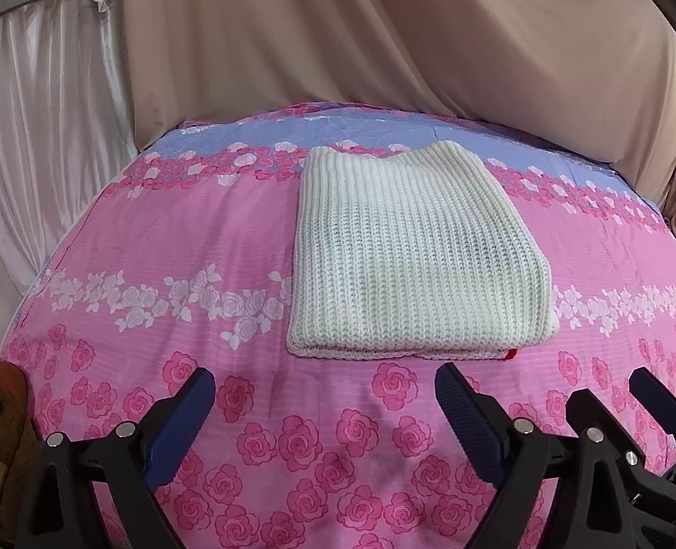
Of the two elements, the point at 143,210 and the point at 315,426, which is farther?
the point at 143,210

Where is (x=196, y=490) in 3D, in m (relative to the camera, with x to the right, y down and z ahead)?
(-0.095, 0.146, 0.139)

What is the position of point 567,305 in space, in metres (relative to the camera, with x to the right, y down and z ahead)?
(0.244, 0.029, 0.236)

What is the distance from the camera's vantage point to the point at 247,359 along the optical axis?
0.658 ft

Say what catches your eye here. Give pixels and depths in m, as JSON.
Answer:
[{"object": "pink rose-print sheet", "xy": [183, 243], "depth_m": 0.270}, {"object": "cream knitted garment", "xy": [414, 257], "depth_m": 0.213}]

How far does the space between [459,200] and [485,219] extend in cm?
2.9

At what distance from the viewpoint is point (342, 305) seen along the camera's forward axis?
200 millimetres

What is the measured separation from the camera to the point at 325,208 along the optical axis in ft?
0.791

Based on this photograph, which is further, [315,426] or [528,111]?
[528,111]

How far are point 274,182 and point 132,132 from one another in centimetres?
36.5

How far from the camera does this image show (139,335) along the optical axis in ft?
0.662

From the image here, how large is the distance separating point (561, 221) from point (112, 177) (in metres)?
0.777

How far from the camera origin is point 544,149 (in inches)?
20.97

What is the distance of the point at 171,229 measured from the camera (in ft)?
0.936

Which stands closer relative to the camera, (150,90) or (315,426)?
(315,426)

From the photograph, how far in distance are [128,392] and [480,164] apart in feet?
1.276

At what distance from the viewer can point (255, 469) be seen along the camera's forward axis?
15.5 cm

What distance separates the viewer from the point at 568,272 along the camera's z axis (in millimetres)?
269
